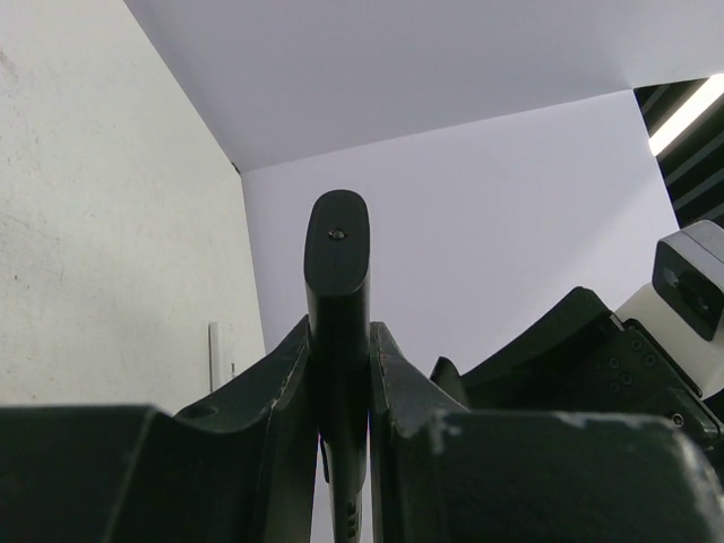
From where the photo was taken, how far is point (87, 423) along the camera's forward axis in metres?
0.033

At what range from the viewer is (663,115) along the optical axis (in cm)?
231.3

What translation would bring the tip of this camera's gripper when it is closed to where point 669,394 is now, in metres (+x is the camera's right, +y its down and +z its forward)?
(0.141, 0.035, 0.044)

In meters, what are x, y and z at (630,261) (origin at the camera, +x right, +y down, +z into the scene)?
(0.563, -0.031, 0.916)

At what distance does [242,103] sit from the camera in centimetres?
83.0

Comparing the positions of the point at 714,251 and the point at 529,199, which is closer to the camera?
the point at 714,251

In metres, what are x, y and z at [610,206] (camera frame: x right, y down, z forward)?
(0.541, -0.151, 0.952)

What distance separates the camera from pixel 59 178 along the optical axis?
360 millimetres

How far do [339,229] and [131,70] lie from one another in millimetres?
578

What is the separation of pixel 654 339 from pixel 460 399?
10.3 cm

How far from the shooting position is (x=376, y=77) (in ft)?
2.733

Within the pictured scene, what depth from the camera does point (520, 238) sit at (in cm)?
94.2

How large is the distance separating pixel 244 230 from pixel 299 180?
187mm

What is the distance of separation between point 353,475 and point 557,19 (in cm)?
90.8

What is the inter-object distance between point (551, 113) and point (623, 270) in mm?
395

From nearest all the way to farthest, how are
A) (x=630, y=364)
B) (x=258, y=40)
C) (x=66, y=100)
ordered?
1. (x=630, y=364)
2. (x=66, y=100)
3. (x=258, y=40)

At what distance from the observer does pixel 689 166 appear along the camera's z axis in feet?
7.905

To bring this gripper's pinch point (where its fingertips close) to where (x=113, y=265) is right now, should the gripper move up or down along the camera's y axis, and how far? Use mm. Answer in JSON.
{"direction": "up", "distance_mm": 28}

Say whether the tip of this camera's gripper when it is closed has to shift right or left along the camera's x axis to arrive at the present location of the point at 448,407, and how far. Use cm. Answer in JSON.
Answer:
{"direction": "right", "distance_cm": 2.0}

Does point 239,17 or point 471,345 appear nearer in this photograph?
point 239,17

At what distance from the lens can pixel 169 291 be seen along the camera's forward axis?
51.4 cm

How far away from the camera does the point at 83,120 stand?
0.413 metres

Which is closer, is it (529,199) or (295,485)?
(295,485)

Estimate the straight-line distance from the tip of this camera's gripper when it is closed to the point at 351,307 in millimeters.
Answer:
62

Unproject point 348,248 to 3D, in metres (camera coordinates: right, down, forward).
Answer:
(-0.002, -0.006, 0.094)

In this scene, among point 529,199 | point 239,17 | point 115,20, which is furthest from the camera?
point 529,199

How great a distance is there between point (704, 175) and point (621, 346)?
2776 mm
